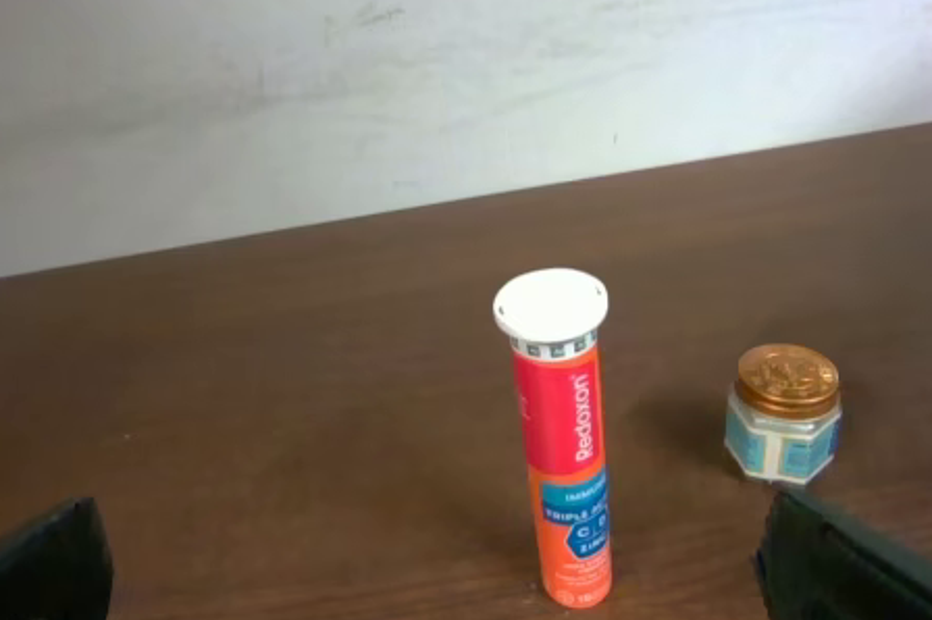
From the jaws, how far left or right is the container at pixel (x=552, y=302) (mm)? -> 33 mm right, roughly.
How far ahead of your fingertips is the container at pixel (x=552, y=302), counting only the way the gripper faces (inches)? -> 4 in along the approach axis.
